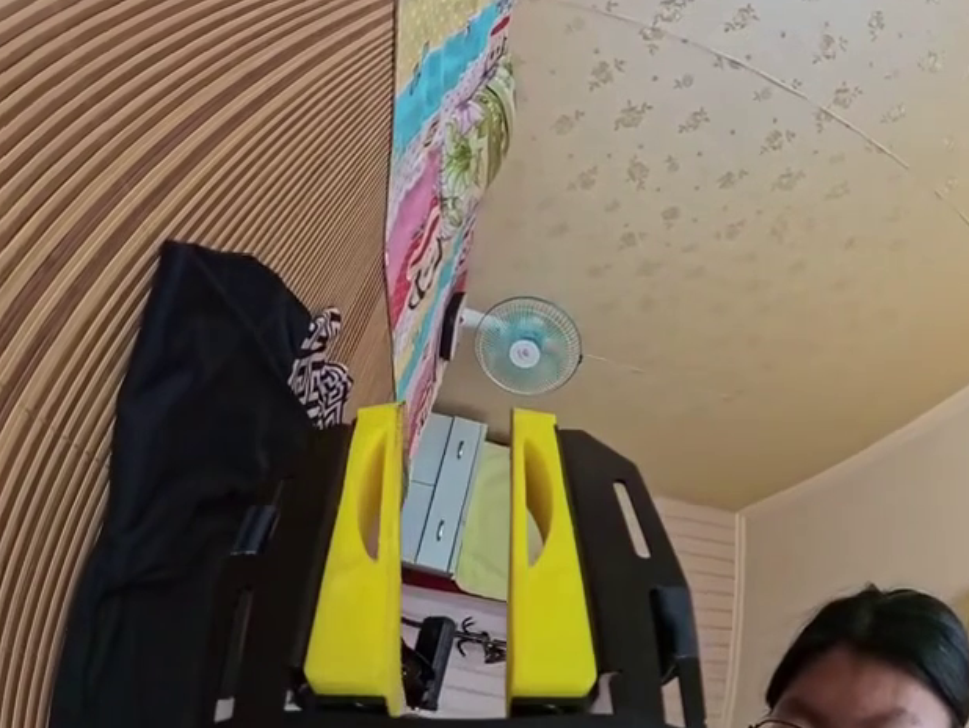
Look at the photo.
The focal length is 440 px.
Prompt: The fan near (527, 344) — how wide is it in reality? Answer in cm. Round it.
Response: 35 centimetres

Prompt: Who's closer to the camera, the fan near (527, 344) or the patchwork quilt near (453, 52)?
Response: the patchwork quilt

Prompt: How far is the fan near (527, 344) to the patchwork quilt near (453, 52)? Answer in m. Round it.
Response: 0.98 metres

